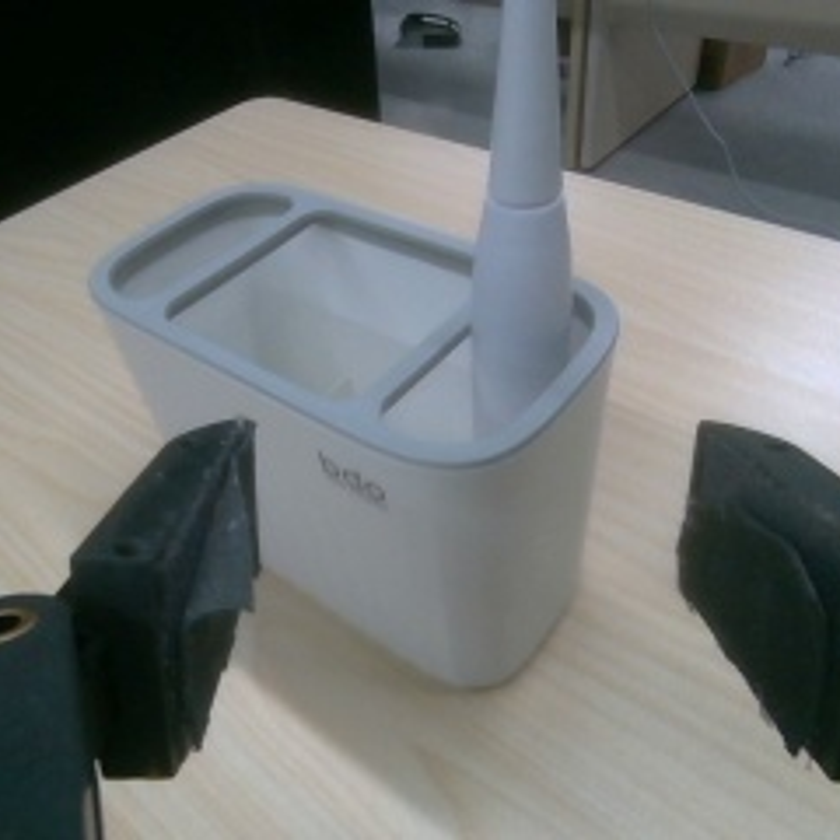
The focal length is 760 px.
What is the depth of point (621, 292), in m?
0.38
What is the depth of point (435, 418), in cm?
19.5
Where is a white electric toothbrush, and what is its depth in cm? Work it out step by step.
Pixel: (523, 253)
Edge pixels: (484, 216), (565, 216)
Apparent size = 565 - 484 = 81 px
Physical size ≈ 1.7 cm
Distance from the camera = focal length * physical size / apparent size = 760 * 1.7 / 81 = 16.0 cm
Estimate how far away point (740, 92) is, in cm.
202.8
